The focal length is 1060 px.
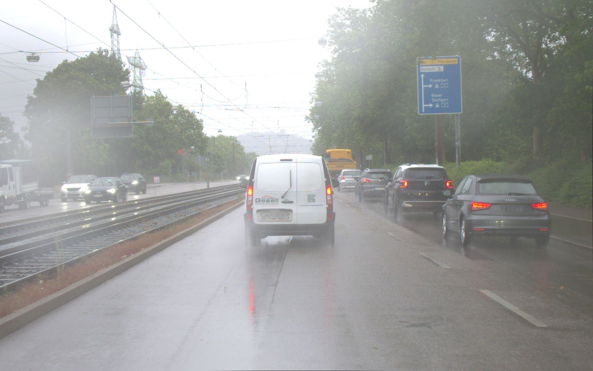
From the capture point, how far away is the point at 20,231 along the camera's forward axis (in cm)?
2990

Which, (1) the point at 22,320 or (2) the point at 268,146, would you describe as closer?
(1) the point at 22,320

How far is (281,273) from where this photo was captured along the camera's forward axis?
19.4m

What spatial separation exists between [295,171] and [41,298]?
762cm

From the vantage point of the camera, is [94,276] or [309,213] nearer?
[94,276]

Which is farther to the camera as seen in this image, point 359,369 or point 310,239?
point 310,239

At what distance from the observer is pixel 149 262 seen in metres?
17.0

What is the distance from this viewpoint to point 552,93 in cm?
4655

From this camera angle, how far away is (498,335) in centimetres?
1003

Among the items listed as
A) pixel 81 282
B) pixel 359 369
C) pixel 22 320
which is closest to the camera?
pixel 359 369

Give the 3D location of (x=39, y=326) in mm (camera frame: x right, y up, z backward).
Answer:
(-2502, -1410, -10363)

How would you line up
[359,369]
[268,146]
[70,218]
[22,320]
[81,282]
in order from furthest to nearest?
[70,218]
[268,146]
[81,282]
[22,320]
[359,369]

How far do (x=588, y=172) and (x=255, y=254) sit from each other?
2054cm

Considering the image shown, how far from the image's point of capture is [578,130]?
44.3 m

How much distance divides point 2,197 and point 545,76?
1008 inches

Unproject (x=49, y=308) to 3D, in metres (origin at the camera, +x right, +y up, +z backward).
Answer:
(-2.56, -1.32, -11.08)

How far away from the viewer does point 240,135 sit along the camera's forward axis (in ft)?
64.2

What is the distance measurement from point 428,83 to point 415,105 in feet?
5.17

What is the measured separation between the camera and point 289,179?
1938 cm

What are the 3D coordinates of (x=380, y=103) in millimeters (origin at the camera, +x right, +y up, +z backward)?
(5987, 5424, -73945)

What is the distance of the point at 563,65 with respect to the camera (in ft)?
149

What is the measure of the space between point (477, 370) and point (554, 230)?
39.0 feet

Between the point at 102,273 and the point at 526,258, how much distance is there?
23.4ft
